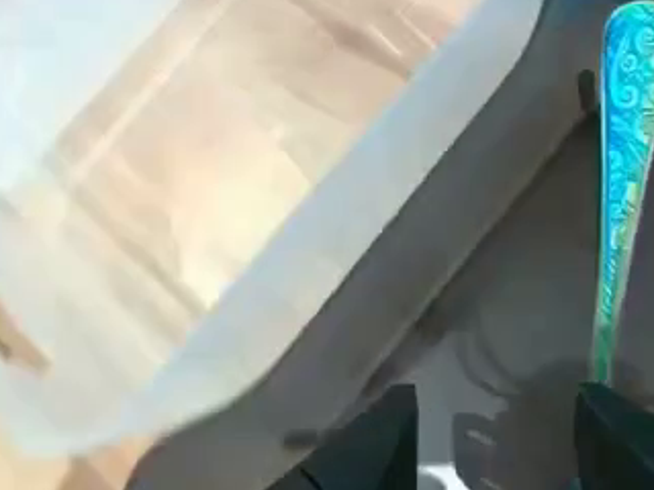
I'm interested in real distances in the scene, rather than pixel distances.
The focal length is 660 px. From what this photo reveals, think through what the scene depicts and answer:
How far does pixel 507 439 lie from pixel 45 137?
0.731 feet

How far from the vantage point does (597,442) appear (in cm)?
8.7

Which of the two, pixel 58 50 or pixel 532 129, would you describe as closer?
pixel 532 129

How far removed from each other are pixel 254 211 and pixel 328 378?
69 mm

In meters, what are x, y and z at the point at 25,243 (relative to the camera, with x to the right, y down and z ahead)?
(-0.119, 0.000, 0.293)

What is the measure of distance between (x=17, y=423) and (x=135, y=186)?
0.102 meters

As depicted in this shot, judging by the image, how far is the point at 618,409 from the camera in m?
0.088

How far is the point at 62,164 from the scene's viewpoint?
0.294 m

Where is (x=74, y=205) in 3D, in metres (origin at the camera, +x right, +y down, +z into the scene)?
(-0.098, -0.015, 0.288)

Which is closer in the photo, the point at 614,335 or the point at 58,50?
the point at 614,335

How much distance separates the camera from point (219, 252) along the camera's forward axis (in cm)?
25.8

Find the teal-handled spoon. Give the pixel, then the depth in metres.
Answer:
(624,188), 0.174 metres

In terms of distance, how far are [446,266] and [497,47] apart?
0.264 feet

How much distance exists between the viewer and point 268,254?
249 millimetres

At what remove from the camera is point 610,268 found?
0.185 meters

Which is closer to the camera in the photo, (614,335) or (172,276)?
(614,335)

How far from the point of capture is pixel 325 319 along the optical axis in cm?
23.5

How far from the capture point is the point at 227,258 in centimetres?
25.6
